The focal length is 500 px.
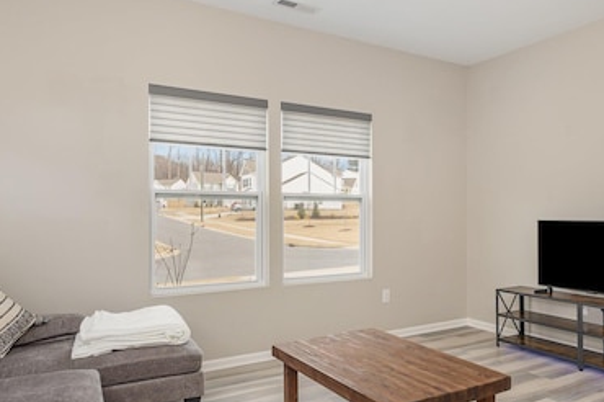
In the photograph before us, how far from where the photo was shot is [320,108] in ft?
14.3

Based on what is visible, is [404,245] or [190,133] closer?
[190,133]

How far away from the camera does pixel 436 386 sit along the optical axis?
87.6 inches

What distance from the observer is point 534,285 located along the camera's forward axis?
4327 mm

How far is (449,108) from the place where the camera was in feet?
16.5

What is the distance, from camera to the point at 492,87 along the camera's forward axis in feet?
15.9

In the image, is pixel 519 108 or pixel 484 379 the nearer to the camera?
pixel 484 379

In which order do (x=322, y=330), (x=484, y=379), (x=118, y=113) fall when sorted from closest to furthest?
(x=484, y=379) < (x=118, y=113) < (x=322, y=330)

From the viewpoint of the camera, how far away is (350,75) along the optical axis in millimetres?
4510

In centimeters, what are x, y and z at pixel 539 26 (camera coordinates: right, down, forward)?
(201, -147, 400)

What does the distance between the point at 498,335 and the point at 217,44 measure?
3429mm

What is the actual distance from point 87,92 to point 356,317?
2793 millimetres

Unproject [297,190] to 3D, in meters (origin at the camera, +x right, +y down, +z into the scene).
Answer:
(-0.02, -0.09, 4.37)

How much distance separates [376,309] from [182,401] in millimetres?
2117

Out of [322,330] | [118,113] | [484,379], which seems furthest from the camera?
[322,330]

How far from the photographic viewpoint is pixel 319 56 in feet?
14.3

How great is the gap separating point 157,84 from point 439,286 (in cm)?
320

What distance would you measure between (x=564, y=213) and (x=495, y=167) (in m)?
0.90

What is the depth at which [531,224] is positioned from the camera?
4370 mm

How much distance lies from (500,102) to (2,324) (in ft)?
14.2

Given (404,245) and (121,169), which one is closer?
(121,169)

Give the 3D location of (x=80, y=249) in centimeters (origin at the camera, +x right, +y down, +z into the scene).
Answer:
(-146, 33, 353)

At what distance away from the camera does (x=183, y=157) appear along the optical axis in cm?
395
